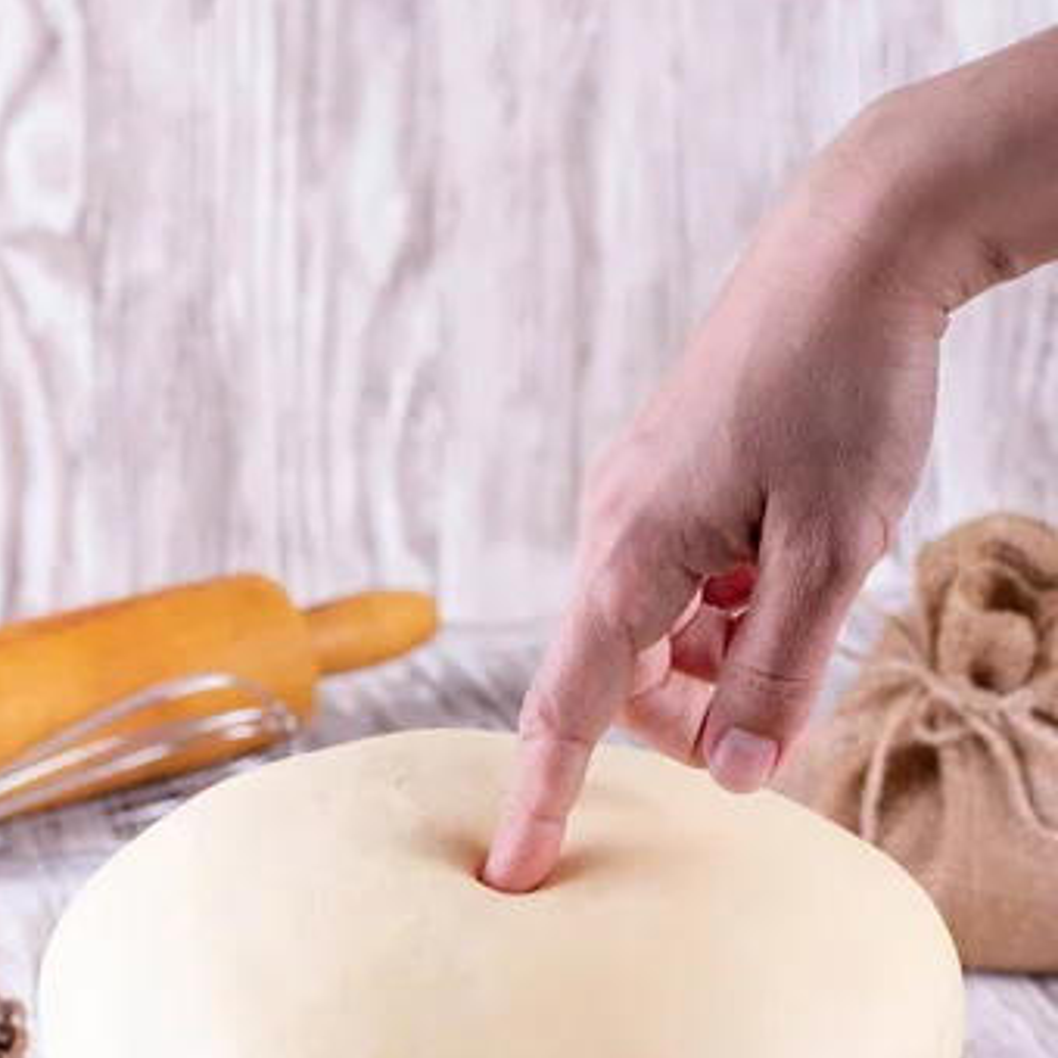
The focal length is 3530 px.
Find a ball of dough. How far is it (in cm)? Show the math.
Location: (502, 1012)
Opposite edges: (42, 1000), (956, 1025)
Span in pixels = sqrt((956 - 42)**2 + (1025 - 1000)**2) = 914 px
Actual span ~ 23.2 cm
Depth = focal length * actual span / span in pixels = 3530 * 23.2 / 914 = 89.6 cm
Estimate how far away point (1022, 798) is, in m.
1.311
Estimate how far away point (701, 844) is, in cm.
94.8
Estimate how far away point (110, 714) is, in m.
1.492
